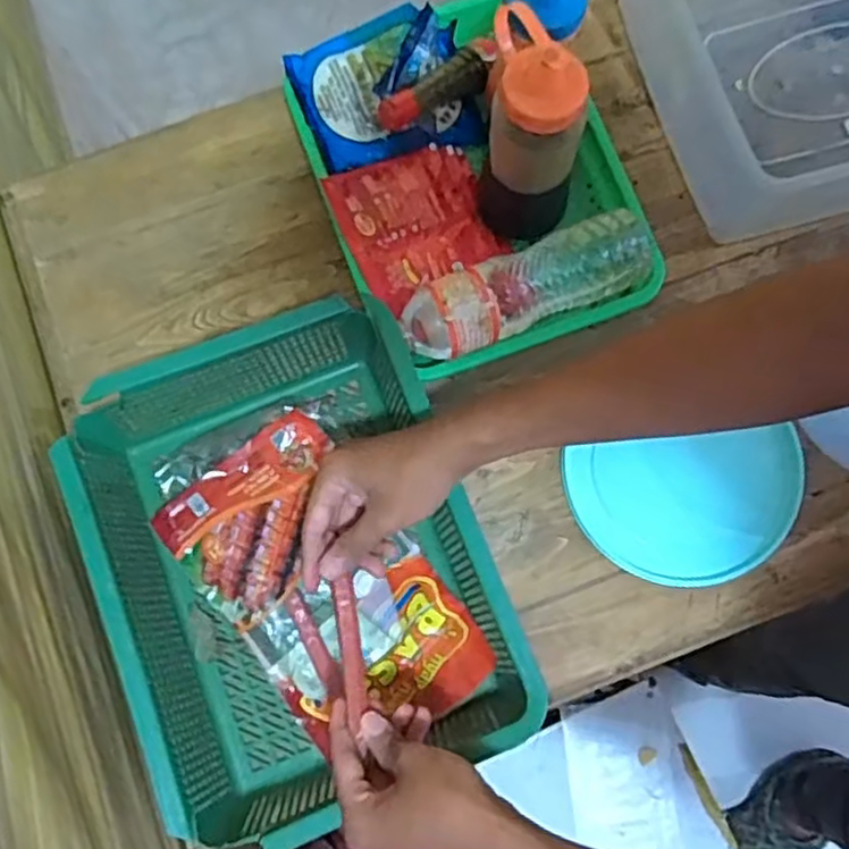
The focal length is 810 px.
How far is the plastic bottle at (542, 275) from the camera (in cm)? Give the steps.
Opposite edges: (403, 335), (650, 239)
Actual span ≈ 21.3 cm
Span in pixels = √((650 − 403)² + (335 − 239)²) = 265 px
Depth = focal length × actual span ÷ span in pixels = 810 × 21.3 ÷ 265 = 65.1 cm
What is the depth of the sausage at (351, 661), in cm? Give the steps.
Opposite edges: (341, 576), (361, 745)
Actual span ≈ 11.3 cm
Span in pixels = √((361 − 341)² + (745 − 576)²) = 170 px
Depth = focal length × actual span ÷ span in pixels = 810 × 11.3 ÷ 170 = 53.8 cm
